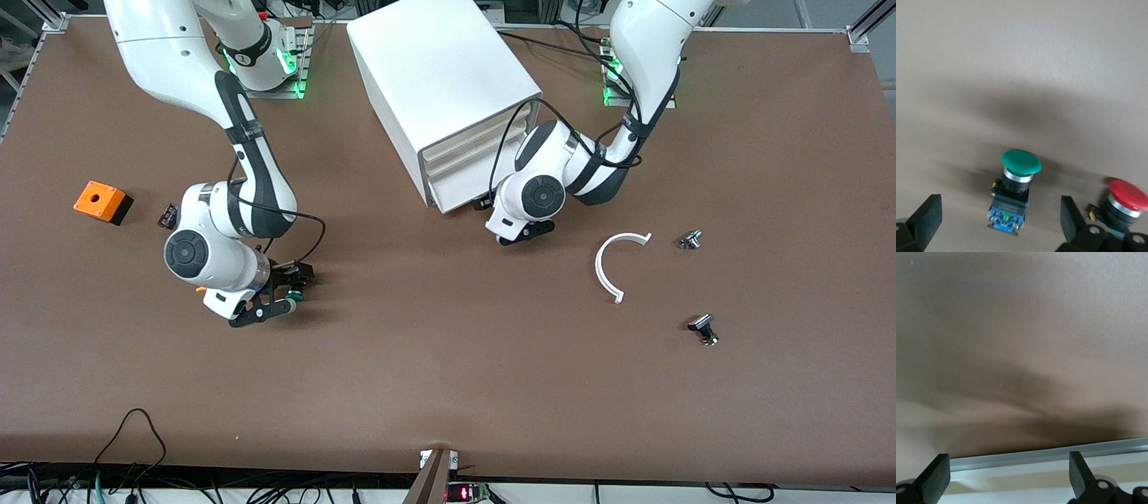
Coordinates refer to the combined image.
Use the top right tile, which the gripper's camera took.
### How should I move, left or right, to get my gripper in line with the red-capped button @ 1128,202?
right

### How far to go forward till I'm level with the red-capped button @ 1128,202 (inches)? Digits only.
0.6

